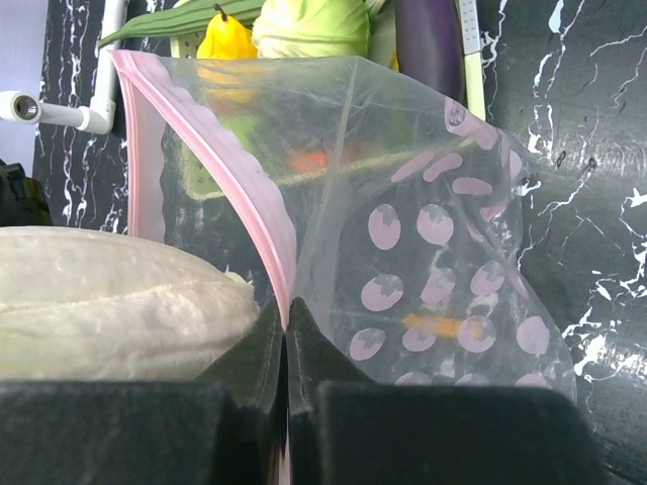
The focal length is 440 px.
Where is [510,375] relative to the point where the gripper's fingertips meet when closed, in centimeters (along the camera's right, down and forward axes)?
(16.6, 8.9, 22.1)

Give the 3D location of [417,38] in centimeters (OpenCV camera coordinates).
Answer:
(6.7, -14.7, 32.1)

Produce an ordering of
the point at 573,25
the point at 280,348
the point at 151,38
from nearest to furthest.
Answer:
the point at 280,348, the point at 573,25, the point at 151,38

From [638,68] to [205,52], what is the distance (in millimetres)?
352

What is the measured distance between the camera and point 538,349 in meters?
0.38

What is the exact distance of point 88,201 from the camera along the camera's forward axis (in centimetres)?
66.9

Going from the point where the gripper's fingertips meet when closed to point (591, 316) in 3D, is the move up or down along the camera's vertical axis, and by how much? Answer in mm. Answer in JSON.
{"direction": "down", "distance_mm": 39}

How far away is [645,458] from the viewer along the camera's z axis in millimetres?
355

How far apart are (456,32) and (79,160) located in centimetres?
60.3

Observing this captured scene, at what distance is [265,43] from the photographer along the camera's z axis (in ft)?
1.17

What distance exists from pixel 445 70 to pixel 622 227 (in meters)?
0.19

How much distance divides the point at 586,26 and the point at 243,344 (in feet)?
1.29

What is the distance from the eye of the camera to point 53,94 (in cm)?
70.1

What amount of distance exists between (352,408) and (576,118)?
1.324 ft

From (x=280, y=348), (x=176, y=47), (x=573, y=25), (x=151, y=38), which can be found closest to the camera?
(x=280, y=348)

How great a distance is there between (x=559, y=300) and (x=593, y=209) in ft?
0.26

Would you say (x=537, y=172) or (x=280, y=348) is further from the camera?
(x=537, y=172)

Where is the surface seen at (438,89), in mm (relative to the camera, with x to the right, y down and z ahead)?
(80, -108, 316)

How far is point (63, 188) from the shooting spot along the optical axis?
0.70 metres

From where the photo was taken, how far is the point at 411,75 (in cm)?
32.6

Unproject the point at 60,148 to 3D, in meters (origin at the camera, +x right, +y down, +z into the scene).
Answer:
(-0.441, -0.158, 0.699)

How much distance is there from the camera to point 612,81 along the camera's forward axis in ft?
1.16

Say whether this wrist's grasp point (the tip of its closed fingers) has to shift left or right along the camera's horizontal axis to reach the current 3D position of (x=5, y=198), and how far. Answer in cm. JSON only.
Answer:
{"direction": "left", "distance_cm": 17.3}

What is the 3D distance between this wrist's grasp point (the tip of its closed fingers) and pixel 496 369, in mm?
281

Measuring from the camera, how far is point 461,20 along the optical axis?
320 mm

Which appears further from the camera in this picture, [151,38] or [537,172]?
[151,38]

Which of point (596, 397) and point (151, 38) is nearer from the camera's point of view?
point (596, 397)
